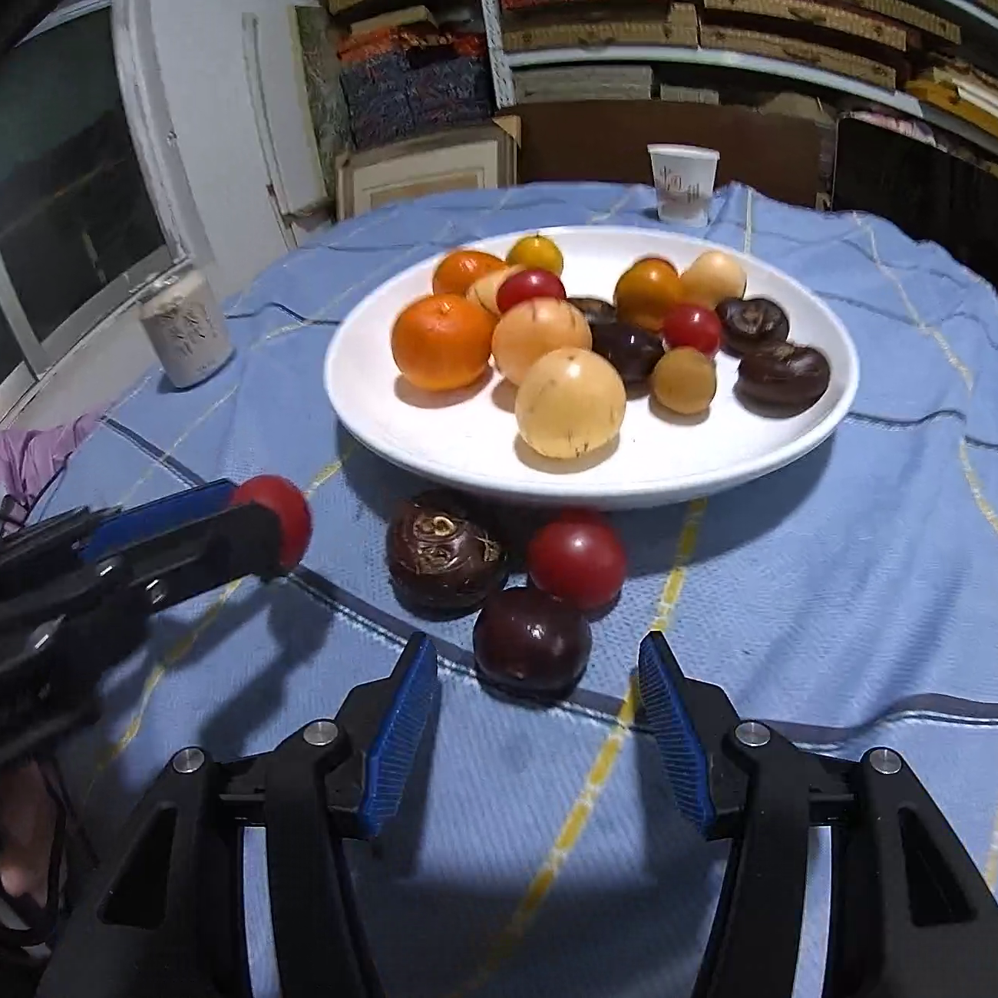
Let's figure out how wide the dark purple fruit located at (x=530, y=639) is. I need it in millimeters. Approximately 31 millimeters.
Estimate depth: the white oval plate. I need it in millimeters. 191 millimeters or so.
